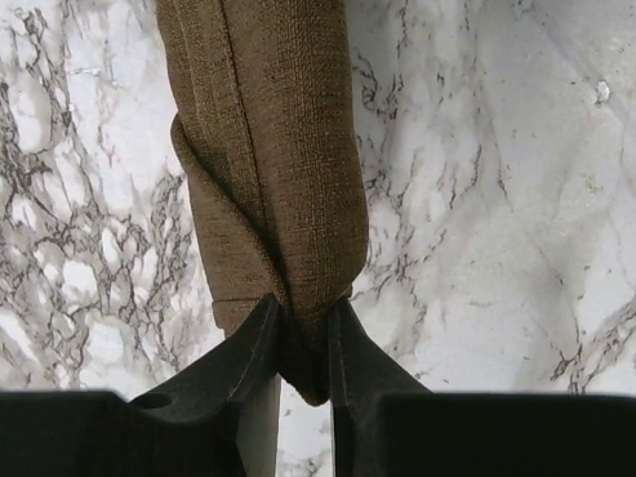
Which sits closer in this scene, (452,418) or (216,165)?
(452,418)

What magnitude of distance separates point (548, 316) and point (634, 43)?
119 mm

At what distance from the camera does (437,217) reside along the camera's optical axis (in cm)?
22.2

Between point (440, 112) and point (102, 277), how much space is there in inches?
7.83

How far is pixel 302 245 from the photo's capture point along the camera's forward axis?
13.1cm

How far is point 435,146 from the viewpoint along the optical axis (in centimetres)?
20.9

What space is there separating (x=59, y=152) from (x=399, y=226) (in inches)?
6.70

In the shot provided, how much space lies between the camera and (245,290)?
0.531ft

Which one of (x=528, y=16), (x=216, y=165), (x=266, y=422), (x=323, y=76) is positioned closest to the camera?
(x=266, y=422)

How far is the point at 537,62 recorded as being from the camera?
18.7 centimetres

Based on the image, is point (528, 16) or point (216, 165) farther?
point (528, 16)

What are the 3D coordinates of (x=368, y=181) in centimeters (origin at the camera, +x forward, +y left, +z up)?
(22.2, -2.2, 2.5)

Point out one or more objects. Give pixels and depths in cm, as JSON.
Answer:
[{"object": "napkin", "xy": [274, 120], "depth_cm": 12.8}]

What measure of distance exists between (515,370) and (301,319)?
0.516 feet

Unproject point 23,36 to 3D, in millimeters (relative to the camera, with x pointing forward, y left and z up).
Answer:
(230, 133, 91)

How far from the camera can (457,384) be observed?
10.15 inches

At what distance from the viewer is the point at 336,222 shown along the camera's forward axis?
130 millimetres

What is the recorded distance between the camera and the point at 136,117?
234 mm
